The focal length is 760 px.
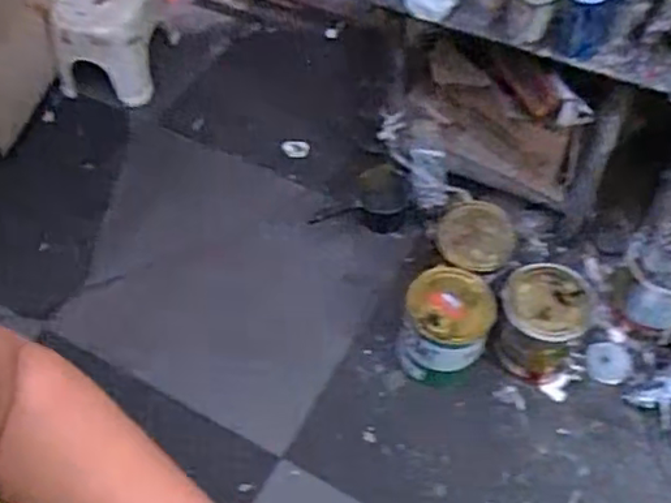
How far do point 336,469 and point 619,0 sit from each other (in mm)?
988

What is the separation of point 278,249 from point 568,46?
35.56 inches

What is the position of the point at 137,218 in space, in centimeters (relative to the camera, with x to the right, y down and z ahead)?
(-52.7, -8.8, 204.9)

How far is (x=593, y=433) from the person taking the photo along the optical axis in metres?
1.460

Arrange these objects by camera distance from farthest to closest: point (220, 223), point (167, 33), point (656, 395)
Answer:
point (167, 33), point (220, 223), point (656, 395)

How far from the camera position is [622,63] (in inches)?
51.05

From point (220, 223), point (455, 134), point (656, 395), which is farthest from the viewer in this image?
point (220, 223)

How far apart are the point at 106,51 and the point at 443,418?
4.052 ft

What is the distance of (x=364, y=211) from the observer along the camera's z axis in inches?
71.97

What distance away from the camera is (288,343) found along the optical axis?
176.9 cm

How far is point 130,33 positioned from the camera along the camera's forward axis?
6.438 ft

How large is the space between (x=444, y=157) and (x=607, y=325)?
1.705 ft

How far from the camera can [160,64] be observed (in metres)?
2.318

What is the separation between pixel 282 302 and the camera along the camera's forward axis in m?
1.841

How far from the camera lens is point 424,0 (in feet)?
4.436

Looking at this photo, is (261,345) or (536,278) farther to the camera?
(261,345)

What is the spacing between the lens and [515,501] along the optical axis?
1.426 meters

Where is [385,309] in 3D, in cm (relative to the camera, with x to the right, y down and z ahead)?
(10.9, 12.8, 168.4)

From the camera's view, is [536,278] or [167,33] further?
[167,33]

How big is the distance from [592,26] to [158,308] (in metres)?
1.210

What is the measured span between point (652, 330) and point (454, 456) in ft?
1.680

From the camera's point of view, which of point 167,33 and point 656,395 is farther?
point 167,33

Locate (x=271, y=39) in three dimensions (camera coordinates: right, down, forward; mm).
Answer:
(-191, -634, 2297)
